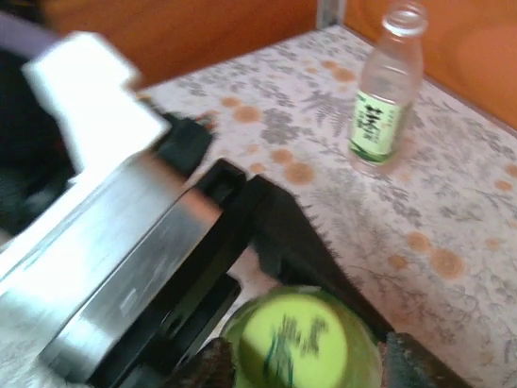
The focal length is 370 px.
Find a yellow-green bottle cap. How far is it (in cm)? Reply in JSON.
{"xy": [294, 345], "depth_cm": 9.3}
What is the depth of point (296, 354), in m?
0.093
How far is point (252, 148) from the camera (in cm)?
51.5
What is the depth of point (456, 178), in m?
0.494
